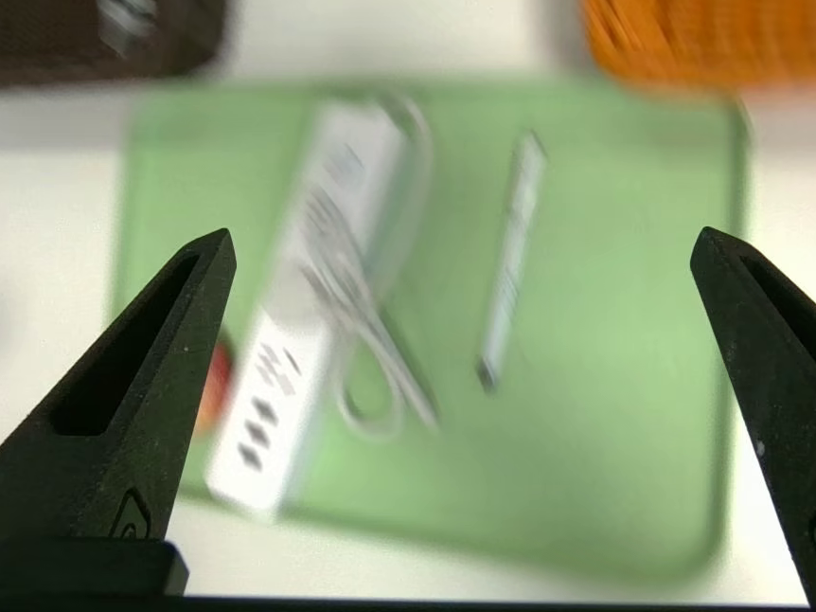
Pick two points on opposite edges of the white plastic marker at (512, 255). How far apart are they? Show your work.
Real span ≈ 14.6 cm
Endpoints: (488, 390), (534, 135)
Span in the image = √((534 − 488)² + (390 − 135)²) = 259 px
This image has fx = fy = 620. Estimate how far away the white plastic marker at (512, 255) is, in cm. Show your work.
Distance = focal length × real span / span in the image = 620 × 14.6 / 259 = 34.9 cm
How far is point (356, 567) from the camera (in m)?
0.36
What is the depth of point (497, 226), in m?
0.35
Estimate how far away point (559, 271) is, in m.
0.34
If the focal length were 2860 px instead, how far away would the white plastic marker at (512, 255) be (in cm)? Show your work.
Distance = focal length × real span / span in the image = 2860 × 14.6 / 259 = 161.2 cm
